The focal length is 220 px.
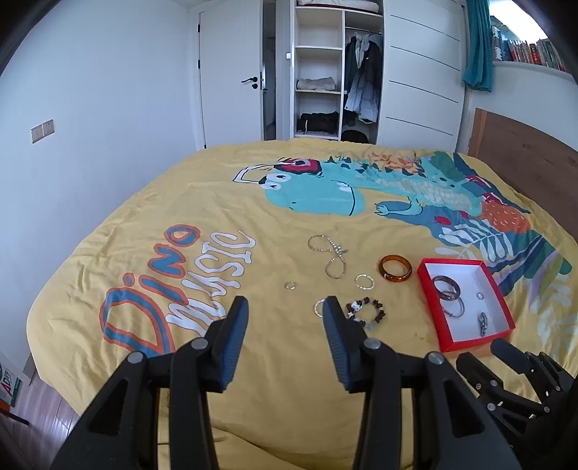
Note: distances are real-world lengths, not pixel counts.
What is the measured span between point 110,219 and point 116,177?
1008 millimetres

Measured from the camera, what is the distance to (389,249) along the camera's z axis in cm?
48.6

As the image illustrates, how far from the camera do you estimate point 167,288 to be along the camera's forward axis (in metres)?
0.378

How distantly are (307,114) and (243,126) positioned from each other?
609mm

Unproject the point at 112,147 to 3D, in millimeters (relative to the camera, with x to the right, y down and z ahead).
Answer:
(-1270, -705, 1133)

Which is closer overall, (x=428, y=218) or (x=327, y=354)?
(x=327, y=354)

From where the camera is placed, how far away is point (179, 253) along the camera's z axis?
46.2 cm

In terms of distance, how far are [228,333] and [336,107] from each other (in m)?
2.003

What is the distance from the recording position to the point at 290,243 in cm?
50.4

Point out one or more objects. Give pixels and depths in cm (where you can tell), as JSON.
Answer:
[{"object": "open wardrobe", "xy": [336, 69]}, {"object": "silver chain", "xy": [336, 249]}, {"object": "beaded bracelet", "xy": [367, 312]}, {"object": "amber bangle", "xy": [395, 268]}, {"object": "floor", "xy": [36, 427]}, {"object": "door", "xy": [231, 72], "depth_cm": 154.5}]

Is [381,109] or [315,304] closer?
[315,304]

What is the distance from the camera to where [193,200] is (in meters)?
0.663

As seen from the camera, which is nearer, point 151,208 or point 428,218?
point 428,218

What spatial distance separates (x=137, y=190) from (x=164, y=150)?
0.504 m

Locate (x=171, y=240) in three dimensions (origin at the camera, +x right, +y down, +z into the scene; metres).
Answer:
(-0.284, -0.008, 0.501)

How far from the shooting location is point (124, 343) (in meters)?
0.270

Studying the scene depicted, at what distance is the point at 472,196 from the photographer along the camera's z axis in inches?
27.56

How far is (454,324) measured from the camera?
0.317 meters
